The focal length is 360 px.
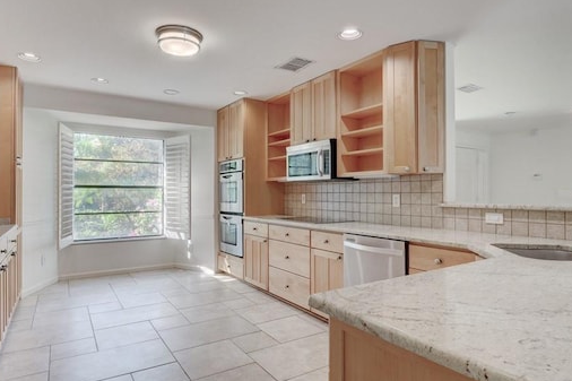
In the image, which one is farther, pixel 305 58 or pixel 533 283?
pixel 305 58

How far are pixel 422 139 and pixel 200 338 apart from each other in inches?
95.1

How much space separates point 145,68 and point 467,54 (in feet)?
10.0

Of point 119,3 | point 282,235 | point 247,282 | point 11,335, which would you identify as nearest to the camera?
point 119,3

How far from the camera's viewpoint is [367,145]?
3.73 m

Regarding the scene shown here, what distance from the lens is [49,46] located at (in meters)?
2.97

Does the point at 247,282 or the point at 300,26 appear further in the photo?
the point at 247,282

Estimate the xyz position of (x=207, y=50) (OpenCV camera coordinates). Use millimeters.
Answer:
(-687, -1224, 3093)

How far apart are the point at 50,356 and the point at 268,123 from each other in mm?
3490

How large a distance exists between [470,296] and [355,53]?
8.80 ft

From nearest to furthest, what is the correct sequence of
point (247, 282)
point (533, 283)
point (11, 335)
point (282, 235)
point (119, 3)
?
point (533, 283)
point (119, 3)
point (11, 335)
point (282, 235)
point (247, 282)

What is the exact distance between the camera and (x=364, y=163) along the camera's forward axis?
3788mm

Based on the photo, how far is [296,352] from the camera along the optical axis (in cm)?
267

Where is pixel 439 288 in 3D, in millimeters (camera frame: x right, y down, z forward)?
(447, 287, 1045)

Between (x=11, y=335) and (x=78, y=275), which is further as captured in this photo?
(x=78, y=275)

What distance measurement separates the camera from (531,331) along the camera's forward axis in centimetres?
73

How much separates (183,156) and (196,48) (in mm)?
2894

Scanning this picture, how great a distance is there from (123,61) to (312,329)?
118 inches

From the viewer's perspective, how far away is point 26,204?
4103 millimetres

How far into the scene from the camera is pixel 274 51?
10.3ft

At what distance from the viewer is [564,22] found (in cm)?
265

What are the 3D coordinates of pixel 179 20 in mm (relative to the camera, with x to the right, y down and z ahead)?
(-767, -1216, 2537)

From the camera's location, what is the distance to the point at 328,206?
4321 mm
